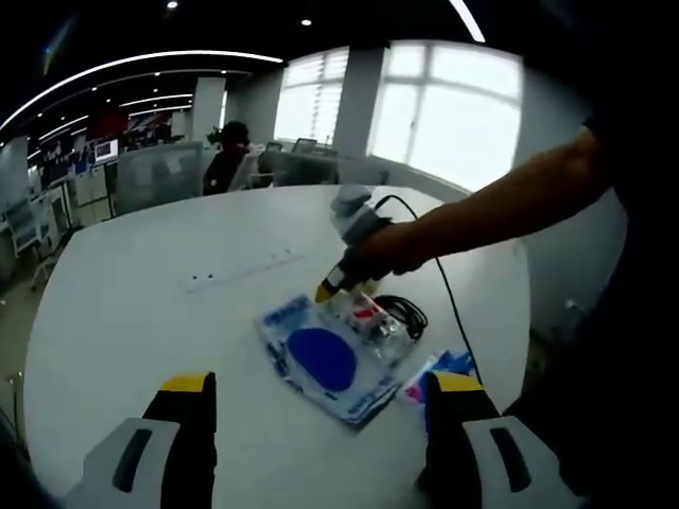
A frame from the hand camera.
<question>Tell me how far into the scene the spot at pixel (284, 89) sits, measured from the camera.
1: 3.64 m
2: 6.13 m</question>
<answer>1</answer>
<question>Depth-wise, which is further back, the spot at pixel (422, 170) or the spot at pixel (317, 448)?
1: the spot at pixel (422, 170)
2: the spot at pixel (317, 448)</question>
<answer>1</answer>
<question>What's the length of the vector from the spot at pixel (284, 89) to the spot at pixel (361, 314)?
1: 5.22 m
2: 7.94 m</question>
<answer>1</answer>
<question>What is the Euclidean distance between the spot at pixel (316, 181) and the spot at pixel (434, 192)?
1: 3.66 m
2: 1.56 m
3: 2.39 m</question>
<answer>2</answer>
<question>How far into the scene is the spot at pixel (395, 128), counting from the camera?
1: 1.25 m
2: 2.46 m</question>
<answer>2</answer>
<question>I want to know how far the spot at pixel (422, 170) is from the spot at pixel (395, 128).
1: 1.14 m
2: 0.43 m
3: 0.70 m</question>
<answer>3</answer>
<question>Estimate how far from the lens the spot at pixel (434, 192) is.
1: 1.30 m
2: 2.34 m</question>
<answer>2</answer>
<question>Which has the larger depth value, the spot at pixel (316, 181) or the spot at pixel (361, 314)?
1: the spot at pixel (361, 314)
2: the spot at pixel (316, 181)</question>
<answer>2</answer>
